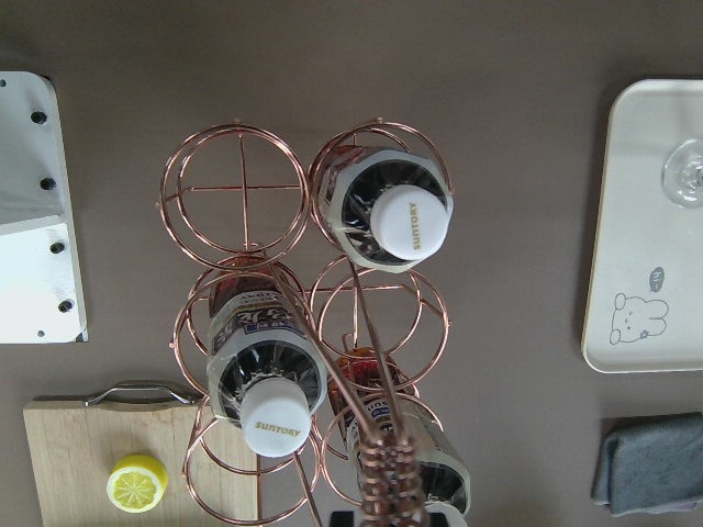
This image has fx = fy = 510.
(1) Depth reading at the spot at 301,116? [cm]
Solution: 48.3 centimeters
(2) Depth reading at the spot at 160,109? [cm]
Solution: 47.4 centimeters
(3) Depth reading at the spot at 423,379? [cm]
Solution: 56.5 centimeters
